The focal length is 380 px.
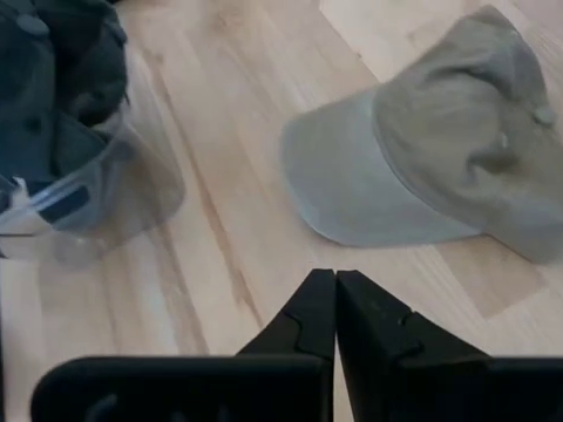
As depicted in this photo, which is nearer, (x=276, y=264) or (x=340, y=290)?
(x=340, y=290)

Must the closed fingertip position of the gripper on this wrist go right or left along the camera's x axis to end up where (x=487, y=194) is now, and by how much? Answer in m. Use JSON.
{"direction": "right", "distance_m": 0.112}

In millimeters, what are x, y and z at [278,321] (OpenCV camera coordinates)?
(0, 21, 71)

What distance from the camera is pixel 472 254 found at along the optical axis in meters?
0.269

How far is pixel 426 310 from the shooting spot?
0.263m

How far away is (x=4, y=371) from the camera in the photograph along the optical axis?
34.4 cm

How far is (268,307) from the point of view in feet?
0.976

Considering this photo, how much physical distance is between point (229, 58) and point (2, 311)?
34.3 centimetres

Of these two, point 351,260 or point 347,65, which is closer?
point 351,260

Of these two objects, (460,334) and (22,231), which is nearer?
(460,334)

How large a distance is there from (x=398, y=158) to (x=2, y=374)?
381mm

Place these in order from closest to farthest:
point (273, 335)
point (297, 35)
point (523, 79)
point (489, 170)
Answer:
point (273, 335) < point (489, 170) < point (523, 79) < point (297, 35)

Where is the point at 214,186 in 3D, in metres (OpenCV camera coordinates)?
(-0.062, -0.022, 0.359)

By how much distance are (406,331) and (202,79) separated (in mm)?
410

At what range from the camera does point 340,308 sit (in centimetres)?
8.7

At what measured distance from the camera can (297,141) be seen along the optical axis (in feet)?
0.973

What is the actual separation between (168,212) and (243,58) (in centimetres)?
19.0

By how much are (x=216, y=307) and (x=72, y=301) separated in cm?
14.5

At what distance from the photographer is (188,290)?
323mm

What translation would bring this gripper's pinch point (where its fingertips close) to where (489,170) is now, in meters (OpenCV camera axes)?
(0.116, -0.045, 0.125)

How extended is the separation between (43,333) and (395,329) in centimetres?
37.6

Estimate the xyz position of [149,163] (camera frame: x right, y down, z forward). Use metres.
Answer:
(-0.134, -0.048, 0.393)

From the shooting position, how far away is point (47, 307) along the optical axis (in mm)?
358

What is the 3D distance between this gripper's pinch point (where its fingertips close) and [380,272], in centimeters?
18.7

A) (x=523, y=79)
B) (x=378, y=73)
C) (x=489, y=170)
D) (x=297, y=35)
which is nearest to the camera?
(x=489, y=170)

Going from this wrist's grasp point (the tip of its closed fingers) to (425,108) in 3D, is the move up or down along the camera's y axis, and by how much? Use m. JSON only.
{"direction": "up", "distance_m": 0.088}

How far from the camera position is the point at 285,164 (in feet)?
0.965
